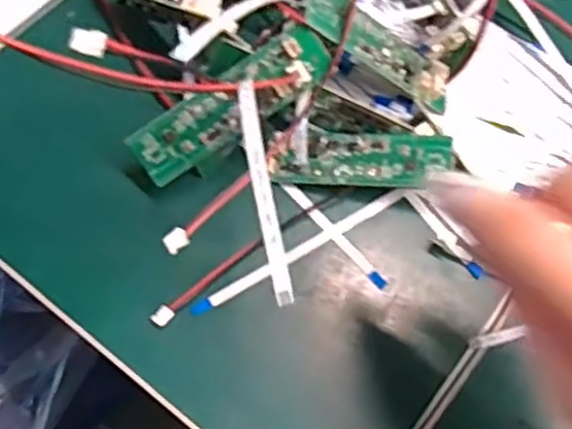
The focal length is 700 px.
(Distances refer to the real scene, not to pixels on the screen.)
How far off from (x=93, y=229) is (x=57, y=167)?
0.113 feet

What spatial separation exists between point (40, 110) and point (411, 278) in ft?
0.573

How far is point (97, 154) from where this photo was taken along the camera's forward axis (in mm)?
298

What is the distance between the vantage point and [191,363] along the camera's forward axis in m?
0.272

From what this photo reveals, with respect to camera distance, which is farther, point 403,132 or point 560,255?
point 403,132

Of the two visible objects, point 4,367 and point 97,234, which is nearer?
point 97,234

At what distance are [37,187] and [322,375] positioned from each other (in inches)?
5.62

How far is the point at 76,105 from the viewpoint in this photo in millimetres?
304

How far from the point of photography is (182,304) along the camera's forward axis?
277 millimetres

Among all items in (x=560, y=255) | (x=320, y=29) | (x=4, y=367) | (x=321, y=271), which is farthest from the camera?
(x=4, y=367)

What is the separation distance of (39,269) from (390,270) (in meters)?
0.141

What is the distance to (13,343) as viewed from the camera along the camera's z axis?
0.469 m

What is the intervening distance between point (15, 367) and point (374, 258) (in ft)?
0.992

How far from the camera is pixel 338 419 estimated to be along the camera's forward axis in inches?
10.69

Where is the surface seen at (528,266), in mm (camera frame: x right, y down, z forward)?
(57, 12, 164)

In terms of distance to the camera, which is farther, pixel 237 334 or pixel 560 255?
pixel 237 334

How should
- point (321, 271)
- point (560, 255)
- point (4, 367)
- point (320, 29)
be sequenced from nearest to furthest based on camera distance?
point (560, 255)
point (320, 29)
point (321, 271)
point (4, 367)

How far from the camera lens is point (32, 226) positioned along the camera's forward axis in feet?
0.941

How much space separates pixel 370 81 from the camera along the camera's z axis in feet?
1.003

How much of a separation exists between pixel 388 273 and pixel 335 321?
0.095ft

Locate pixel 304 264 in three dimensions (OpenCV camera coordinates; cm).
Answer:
(0.8, 2.1, 28.7)

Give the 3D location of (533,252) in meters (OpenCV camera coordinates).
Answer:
(0.058, 0.009, 0.164)

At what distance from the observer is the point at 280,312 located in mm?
282
